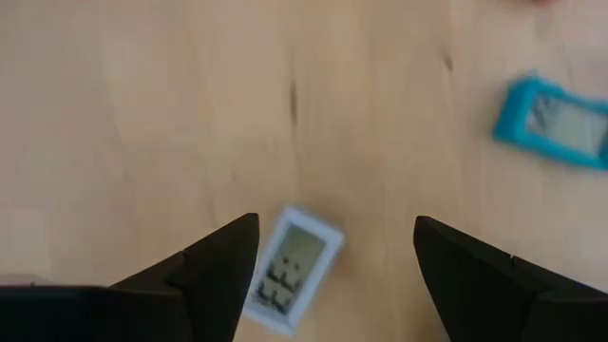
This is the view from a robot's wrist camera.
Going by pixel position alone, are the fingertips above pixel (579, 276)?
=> yes
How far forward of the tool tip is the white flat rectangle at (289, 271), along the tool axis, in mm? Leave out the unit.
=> 41
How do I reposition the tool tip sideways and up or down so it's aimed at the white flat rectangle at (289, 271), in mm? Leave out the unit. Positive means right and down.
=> -20, 51
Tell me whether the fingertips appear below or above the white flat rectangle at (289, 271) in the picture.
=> above
